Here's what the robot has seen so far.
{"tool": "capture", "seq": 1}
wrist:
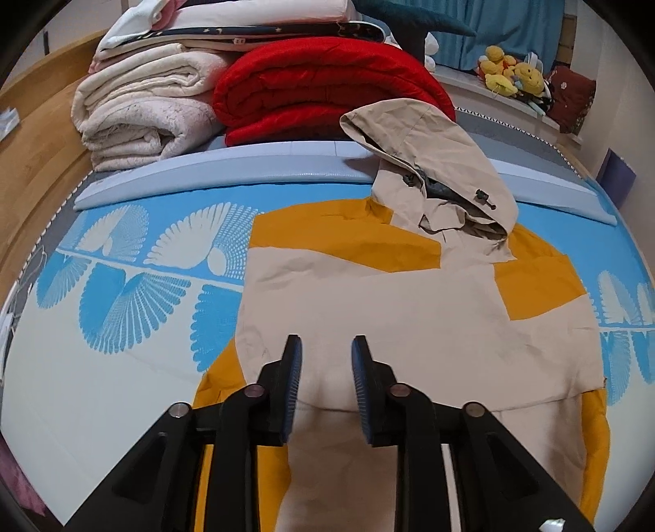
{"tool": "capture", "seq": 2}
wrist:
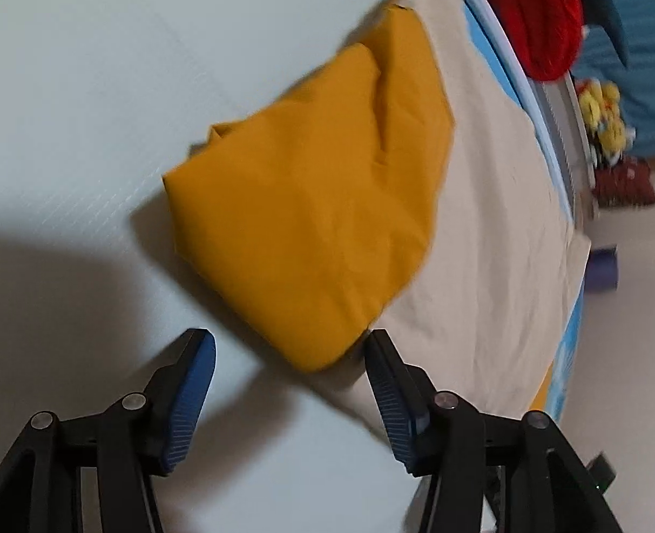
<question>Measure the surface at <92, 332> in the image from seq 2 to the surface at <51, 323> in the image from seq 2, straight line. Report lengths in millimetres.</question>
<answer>16</answer>
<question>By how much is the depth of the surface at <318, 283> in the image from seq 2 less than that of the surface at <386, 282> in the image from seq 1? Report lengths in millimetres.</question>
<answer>185</answer>
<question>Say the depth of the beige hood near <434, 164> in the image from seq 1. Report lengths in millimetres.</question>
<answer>399</answer>
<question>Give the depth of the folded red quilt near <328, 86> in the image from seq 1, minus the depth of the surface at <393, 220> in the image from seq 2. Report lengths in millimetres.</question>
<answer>285</answer>
